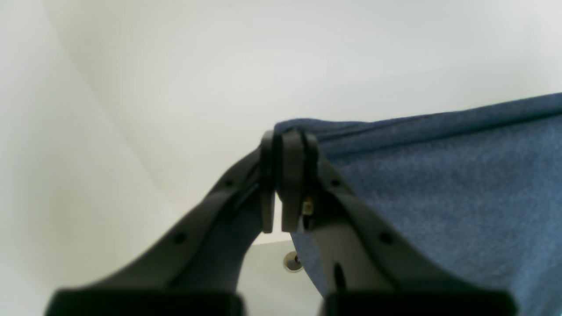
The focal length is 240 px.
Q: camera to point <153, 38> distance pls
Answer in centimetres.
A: About 49.8 cm.
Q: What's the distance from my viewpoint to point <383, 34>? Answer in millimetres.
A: About 472 mm.
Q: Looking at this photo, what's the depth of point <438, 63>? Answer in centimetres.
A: About 50.1 cm.
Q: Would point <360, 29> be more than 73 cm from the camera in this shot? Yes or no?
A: No.
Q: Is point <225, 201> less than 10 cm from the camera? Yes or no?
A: Yes.
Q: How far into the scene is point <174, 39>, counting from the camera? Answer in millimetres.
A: About 497 mm.
